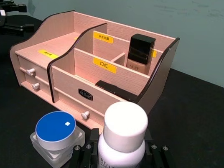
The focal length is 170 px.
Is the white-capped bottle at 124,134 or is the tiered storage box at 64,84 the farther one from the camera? The tiered storage box, it's more distant.
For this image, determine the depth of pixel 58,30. The depth is 404 mm.
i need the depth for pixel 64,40 It's about 399 mm away.
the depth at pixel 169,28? Pixel 169,28 sits about 465 mm away.
